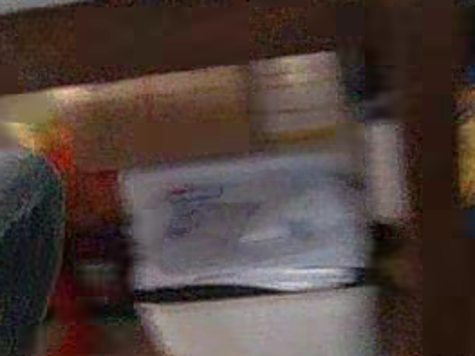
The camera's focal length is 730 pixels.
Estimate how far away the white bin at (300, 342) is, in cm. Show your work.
Actual span ≈ 29.6 cm
Opposite edges: (163, 353), (375, 337)
Span in pixels = √((375 - 163)² + (353 - 337)²) = 213 px
Distance from the camera = focal length · actual span / span in pixels = 730 · 29.6 / 213 = 101.4 cm
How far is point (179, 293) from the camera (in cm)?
94.8
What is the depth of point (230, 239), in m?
0.97
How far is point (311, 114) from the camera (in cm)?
112.6
